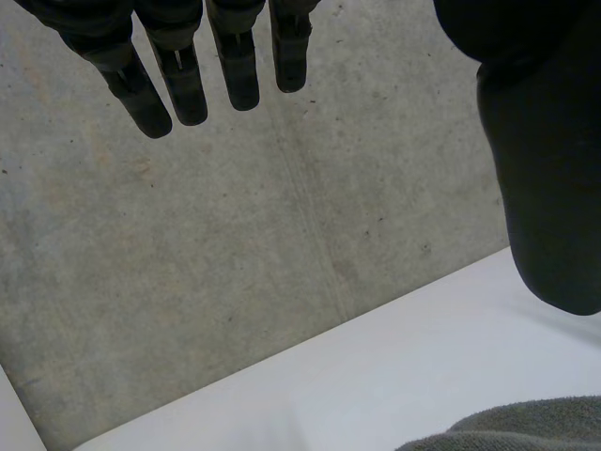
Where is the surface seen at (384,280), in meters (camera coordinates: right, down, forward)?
(0.170, 0.106, 0.754)

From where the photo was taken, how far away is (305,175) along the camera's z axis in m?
0.694

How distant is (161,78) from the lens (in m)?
0.616

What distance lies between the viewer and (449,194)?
774 millimetres

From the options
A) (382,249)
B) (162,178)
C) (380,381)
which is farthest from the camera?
(382,249)

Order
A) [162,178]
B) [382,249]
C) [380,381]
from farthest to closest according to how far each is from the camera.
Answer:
[382,249] → [162,178] → [380,381]

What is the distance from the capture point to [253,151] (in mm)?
666

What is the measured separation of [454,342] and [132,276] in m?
0.539

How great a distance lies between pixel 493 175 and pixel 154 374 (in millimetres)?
792

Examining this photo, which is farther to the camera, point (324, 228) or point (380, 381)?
point (324, 228)

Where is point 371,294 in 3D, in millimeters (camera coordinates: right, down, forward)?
(142, 134, 749)

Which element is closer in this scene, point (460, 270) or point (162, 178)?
point (162, 178)

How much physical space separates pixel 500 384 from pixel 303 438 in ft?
0.872

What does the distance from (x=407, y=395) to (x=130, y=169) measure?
0.554 meters

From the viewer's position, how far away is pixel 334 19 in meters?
0.680

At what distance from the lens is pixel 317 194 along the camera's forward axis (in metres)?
0.703

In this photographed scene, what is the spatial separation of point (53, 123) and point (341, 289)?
576mm

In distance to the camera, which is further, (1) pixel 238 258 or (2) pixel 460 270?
(2) pixel 460 270

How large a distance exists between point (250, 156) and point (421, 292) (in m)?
0.433

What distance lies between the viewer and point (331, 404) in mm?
532

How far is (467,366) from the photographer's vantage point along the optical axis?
511 mm

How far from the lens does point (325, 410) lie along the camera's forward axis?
526 millimetres

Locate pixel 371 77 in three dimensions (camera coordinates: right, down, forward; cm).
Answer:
(13.5, -29.1, 70.8)
